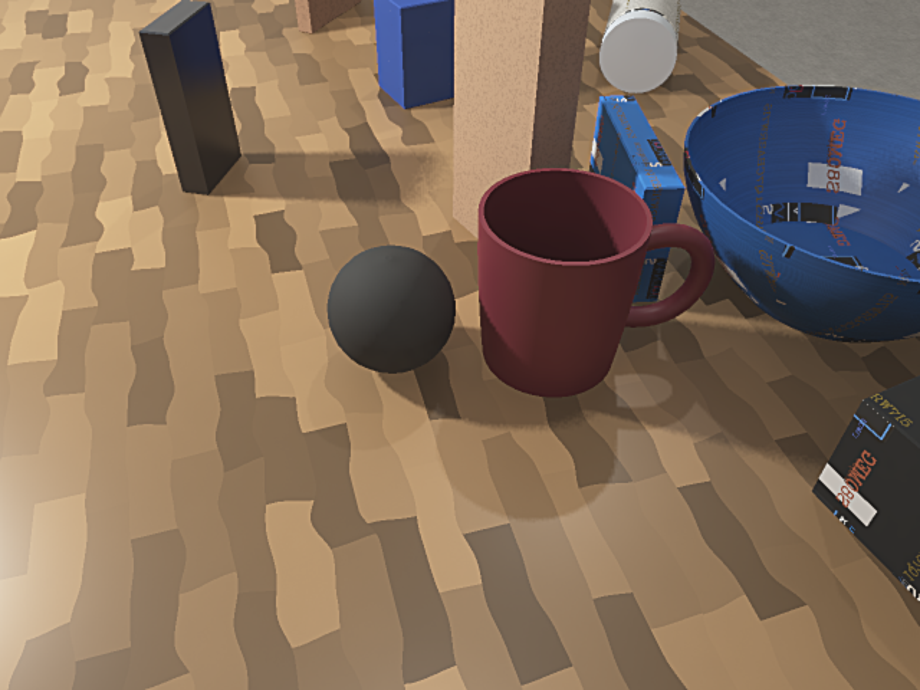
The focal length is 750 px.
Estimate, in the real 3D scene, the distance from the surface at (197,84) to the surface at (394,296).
approx. 8 inches
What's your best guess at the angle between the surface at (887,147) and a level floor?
approx. 64 deg
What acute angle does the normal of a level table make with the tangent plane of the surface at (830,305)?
approx. 27 deg
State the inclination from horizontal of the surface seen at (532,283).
approx. 89 deg
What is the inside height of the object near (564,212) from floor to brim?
approx. 3 inches
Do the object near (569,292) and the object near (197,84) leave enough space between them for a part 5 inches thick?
yep
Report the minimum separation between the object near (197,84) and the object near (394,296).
approx. 6 inches
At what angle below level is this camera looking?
approx. 43 deg
